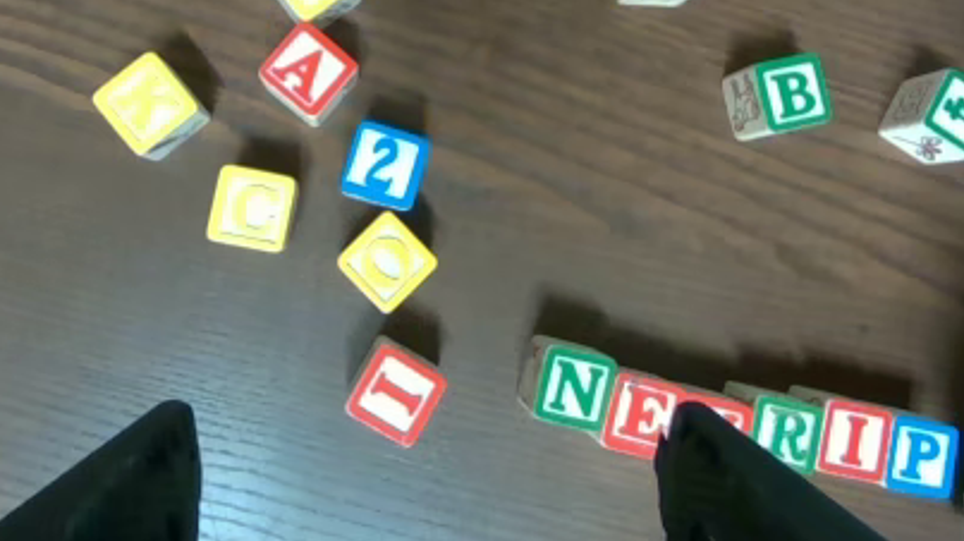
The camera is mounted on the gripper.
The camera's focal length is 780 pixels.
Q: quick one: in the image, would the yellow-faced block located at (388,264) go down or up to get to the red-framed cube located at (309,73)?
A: up
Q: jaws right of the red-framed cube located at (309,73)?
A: yes
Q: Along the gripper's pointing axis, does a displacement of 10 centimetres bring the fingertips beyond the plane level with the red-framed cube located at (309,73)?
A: no
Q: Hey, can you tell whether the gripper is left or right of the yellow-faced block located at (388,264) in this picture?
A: right
